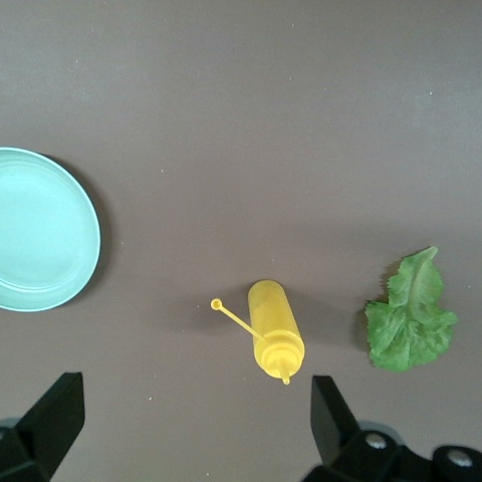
What is the forward (approach-axis) distance from the jaw tips to the mint-green plate seen at [15, 225]?
320mm from the fingertips.

How far up or down in the gripper frame must the TCP shift to be aligned with the mint-green plate seen at [15, 225]?
44mm up in the wrist view.

Say whether the arm needs to shift left or right to align with the yellow squeeze bottle seen at [278, 343].
That's right.

Measured only along the gripper's pointing direction, how far away from the fingertips is the leaf seen at [408, 328]?
Roughly 324mm ahead of the tips.

How far in the gripper's pointing direction does the yellow squeeze bottle seen at [278, 343] lie beyond the fingertips?
183mm forward.

How far do the fingertips need to slide left or right to match up with the mint-green plate seen at [15, 225]?
245mm left or so.

The gripper needs to line up with the leaf seen at [408, 328]; what side-to-side move does that take?
Just about 248mm right.

